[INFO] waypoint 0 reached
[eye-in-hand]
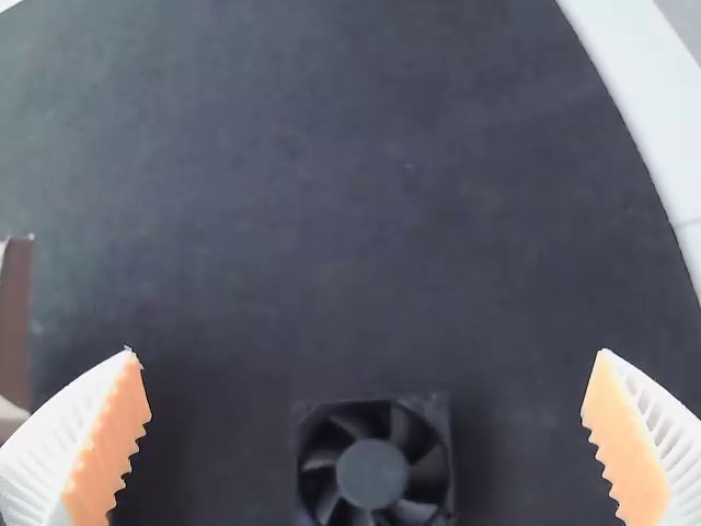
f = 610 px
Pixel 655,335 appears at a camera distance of 369 millimeters.
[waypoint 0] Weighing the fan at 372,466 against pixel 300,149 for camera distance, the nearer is the fan at 372,466.
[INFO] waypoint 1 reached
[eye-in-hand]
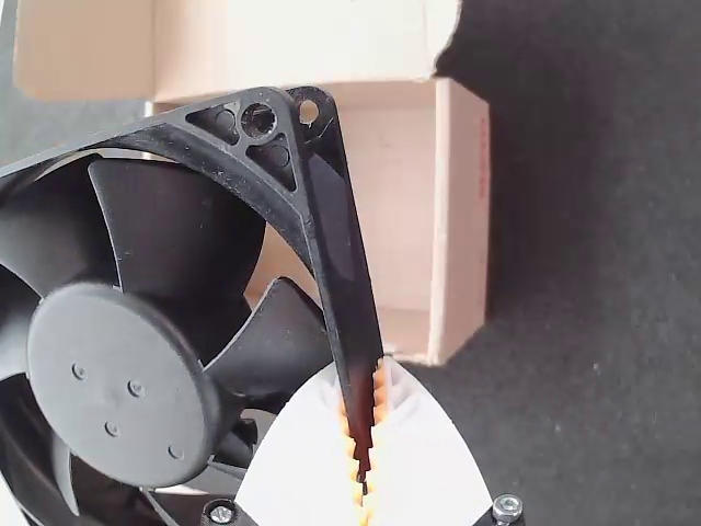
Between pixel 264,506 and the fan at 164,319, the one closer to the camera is pixel 264,506.
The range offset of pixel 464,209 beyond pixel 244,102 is 167 millimeters.
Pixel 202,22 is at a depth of 282 millimeters.
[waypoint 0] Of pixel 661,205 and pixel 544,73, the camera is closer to pixel 661,205.
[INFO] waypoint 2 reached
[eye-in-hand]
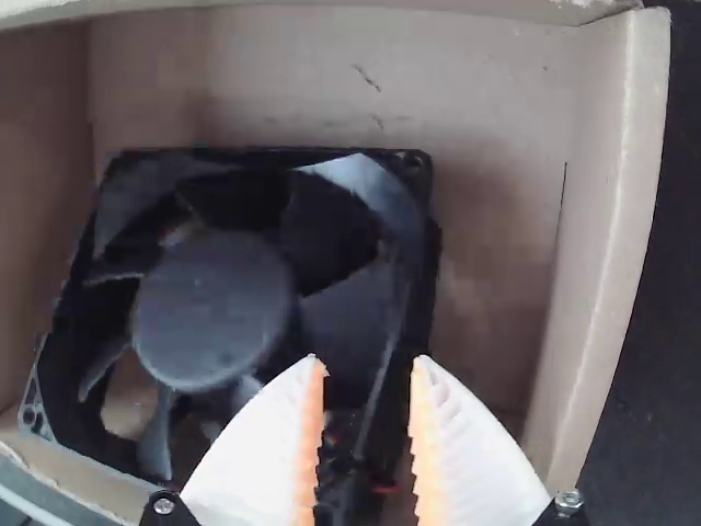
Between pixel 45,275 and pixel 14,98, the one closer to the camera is pixel 14,98.
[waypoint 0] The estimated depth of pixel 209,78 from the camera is 538 millimeters.
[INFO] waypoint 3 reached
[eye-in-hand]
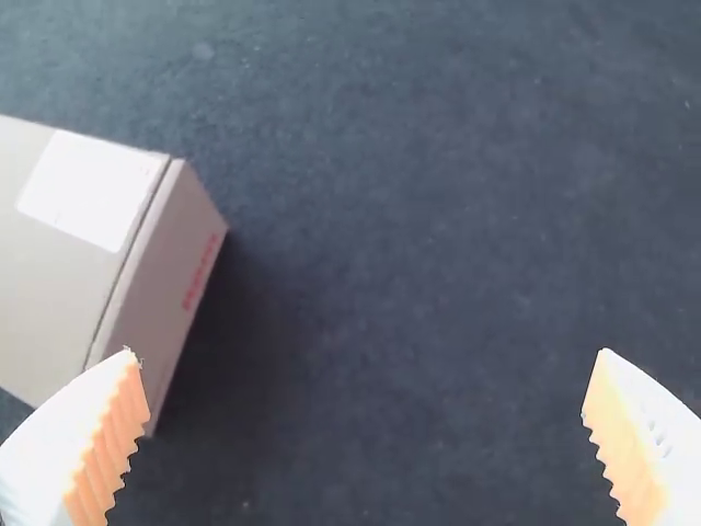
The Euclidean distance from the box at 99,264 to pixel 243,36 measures 213 millimeters.
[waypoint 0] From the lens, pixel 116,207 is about 490 millimeters away.
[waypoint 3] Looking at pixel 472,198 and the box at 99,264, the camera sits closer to the box at 99,264.
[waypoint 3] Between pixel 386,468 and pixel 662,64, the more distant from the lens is pixel 662,64.
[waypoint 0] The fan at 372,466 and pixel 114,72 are 494 millimeters apart.
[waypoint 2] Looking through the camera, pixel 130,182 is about 164 millimeters away.
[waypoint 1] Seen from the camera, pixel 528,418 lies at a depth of 339 millimeters.
